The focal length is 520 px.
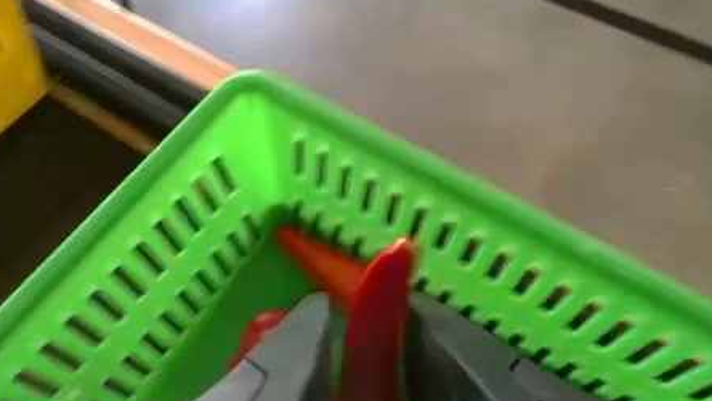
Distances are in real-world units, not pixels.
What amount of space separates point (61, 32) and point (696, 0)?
5.811ft

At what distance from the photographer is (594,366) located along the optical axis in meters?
0.123

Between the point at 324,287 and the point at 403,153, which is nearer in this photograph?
the point at 403,153

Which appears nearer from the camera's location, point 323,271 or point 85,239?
point 85,239

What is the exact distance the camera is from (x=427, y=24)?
4.756ft

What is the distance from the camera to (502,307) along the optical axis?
0.419ft

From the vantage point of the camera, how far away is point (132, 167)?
0.180m

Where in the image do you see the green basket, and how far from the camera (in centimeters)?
(124, 305), 11.9 centimeters

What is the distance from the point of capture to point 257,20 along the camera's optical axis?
1447mm

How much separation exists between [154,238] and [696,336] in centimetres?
11.5

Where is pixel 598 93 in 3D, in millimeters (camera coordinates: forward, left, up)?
(1345, -603, 265)

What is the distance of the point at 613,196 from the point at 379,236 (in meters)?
1.205

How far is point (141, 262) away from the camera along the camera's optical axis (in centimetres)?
11.9

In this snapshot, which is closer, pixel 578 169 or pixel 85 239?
pixel 85 239

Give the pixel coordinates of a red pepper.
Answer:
[368, 355]

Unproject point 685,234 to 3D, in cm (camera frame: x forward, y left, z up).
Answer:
(115.6, -70.9, -7.6)

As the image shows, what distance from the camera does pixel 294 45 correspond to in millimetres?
1402

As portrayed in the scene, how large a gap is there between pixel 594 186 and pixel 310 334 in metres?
1.253

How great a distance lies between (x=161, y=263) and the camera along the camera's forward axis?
4.93 inches
